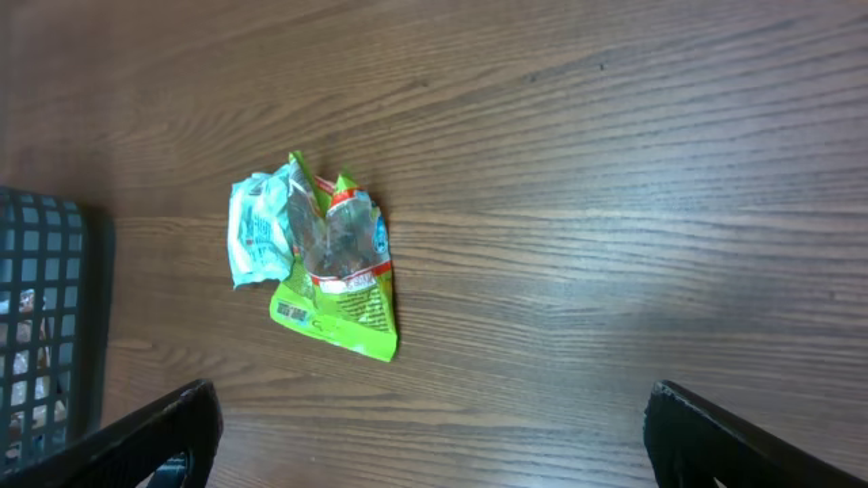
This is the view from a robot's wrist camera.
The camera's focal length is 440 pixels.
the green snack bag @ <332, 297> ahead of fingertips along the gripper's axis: 0.25 m
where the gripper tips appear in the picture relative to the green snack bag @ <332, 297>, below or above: below
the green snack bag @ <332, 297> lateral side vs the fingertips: left
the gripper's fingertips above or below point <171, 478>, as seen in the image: above
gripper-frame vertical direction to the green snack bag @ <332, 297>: down
